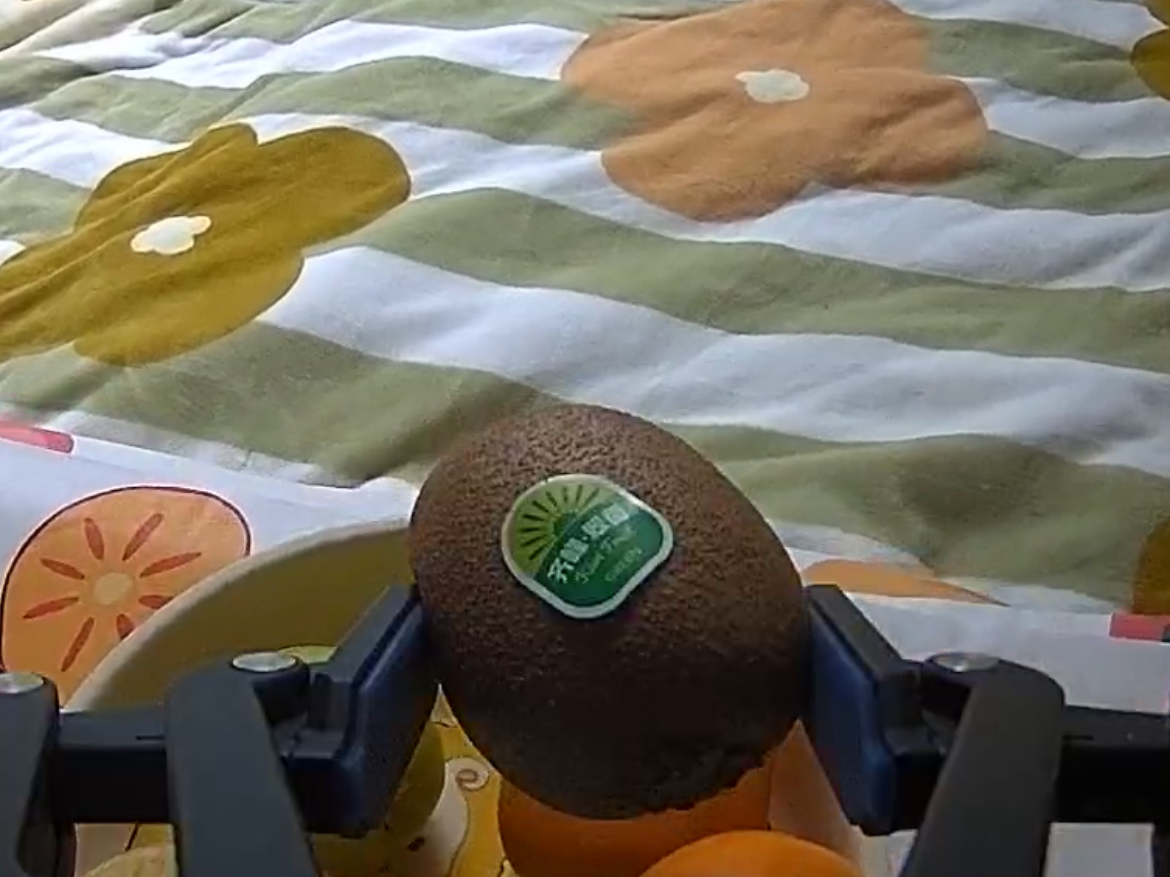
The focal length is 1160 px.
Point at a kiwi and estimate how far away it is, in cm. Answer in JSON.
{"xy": [628, 686], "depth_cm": 11.9}
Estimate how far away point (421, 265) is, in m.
0.675
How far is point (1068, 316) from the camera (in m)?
0.611
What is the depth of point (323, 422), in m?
0.600
